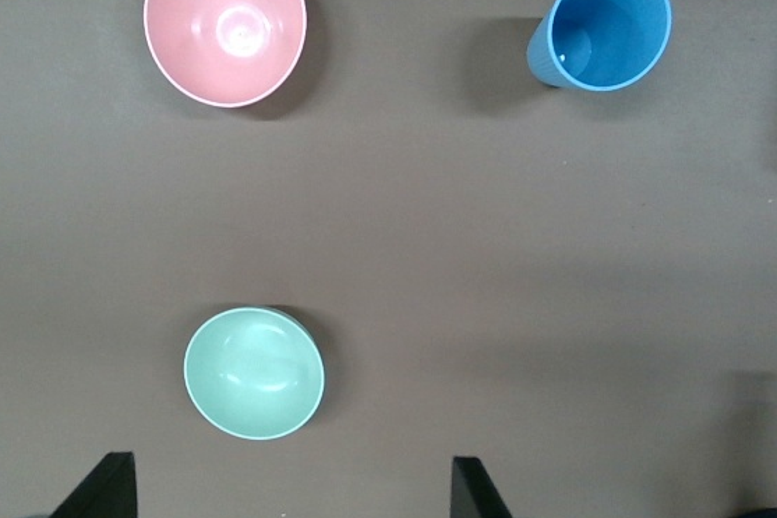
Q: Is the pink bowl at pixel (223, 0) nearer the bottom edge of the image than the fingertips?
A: No.
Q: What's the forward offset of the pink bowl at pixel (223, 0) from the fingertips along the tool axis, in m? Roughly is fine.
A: Estimated 0.34 meters.
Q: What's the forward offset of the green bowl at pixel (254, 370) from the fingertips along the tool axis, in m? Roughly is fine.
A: Estimated 0.39 meters.
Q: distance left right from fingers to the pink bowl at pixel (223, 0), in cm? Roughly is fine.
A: It's 8 centimeters left.
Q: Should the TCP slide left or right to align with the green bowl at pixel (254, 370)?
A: Pretty sure it's left.
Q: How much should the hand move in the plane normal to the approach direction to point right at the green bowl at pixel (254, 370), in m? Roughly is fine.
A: It's 0.07 meters left and 0.09 meters down.
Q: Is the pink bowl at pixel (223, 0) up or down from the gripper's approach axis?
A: Move the gripper up.
